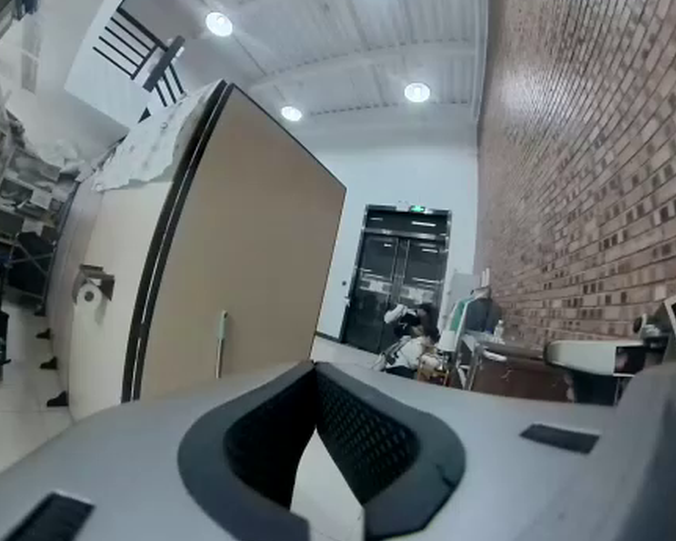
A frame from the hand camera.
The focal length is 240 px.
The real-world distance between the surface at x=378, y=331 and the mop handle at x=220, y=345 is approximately 4.16 m.
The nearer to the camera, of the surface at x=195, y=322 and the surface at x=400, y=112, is the surface at x=195, y=322.
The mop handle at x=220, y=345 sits 0.79 m from the camera.
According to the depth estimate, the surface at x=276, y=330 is 1.06 m from the camera.
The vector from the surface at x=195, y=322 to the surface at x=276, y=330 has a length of 0.41 m.
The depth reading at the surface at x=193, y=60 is 3.47 m.
